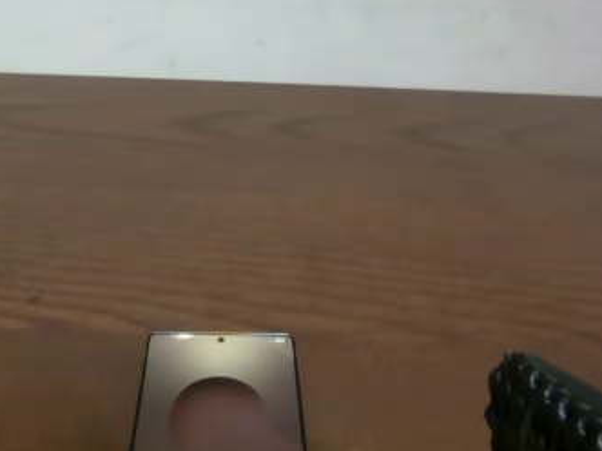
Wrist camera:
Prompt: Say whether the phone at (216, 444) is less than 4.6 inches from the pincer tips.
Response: Nope

